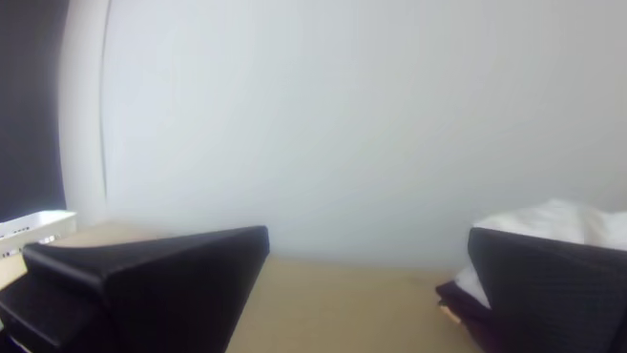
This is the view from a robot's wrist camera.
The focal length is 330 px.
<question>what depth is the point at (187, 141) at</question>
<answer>Around 94.9 centimetres.</answer>
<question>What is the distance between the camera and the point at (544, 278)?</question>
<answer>6.0 centimetres, roughly.</answer>
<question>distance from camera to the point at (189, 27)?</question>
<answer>89.8 centimetres.</answer>
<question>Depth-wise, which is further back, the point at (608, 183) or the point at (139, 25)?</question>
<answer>The point at (139, 25) is the farther one.</answer>
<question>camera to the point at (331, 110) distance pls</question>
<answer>Maybe 75.0 centimetres.</answer>
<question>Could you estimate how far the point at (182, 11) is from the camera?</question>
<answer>Around 90.5 centimetres.</answer>
